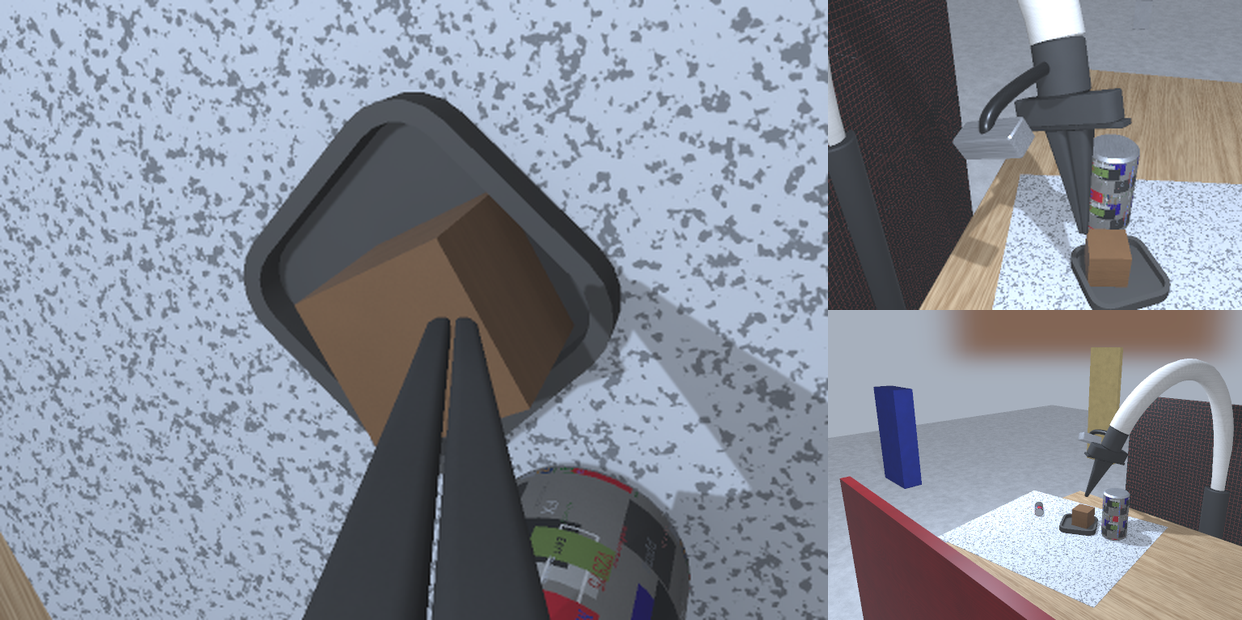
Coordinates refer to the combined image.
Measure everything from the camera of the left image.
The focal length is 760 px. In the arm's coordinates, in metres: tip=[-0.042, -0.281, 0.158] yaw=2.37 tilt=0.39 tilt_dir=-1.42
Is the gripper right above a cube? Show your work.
Cube: at (427, 286)
Spot straight below the gripper: (532, 235)
Offset right in the image ≈ -0.016 m
Offset up in the image ≈ -0.003 m
Image right, in the arm's axes = (cos(yaw), sin(yaw)) = (cos(2.37), sin(2.37)) = (-0.717, 0.697)
Image up, in the arm's axes = (-sin(yaw), cos(yaw)) = (-0.697, -0.717)
Move = offset right · image right + offset up · image up = -0.016 · (-0.717, 0.697) + (-0.003) · (-0.697, -0.717) = (0.014, -0.009) m
Target = tip + move = (-0.042, -0.281) + (0.014, -0.009) = (-0.028, -0.290) m
Length of the move = √(0.014² + (-0.009)²) = 0.017 m
Lined up (within 0.02 m)? 0.017 < 0.02, so yes
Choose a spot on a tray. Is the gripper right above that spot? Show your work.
Tray: at (401, 195)
Spot straight below the gripper: (532, 235)
Offset right in the image ≈ -0.044 m
Offset up in the image ≈ 0.003 m
Image right, in the arm's axes = (cos(yaw), sin(yaw)) = (cos(2.37), sin(2.37)) = (-0.717, 0.697)
Image up, in the arm's axes = (-sin(yaw), cos(yaw)) = (-0.697, -0.717)
Move = offset right · image right + offset up · image up = -0.044 · (-0.717, 0.697) + 0.003 · (-0.697, -0.717) = (0.029, -0.033) m
Target = tip + move = (-0.042, -0.281) + (0.029, -0.033) = (-0.013, -0.314) m
Length of the move = √(0.029² + (-0.033)²) = 0.044 m
Lined up (within 0.02 m)? 0.044 ≥ 0.02, so no
